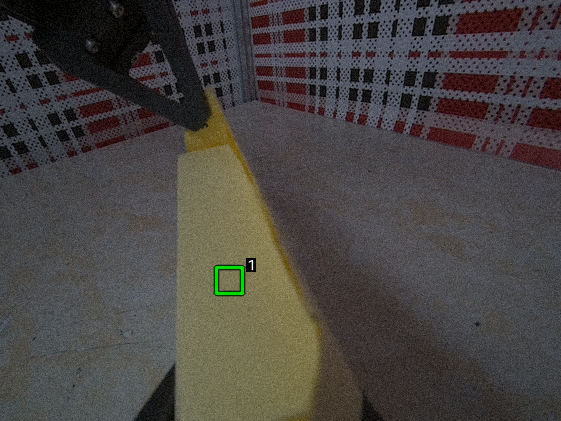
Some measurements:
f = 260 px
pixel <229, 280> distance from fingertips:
0.035 m
